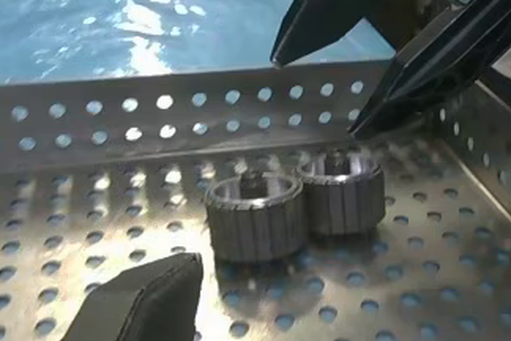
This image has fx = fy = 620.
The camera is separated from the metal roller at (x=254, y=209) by 0.214 m.
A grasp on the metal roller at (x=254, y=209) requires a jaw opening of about 0.035 m.
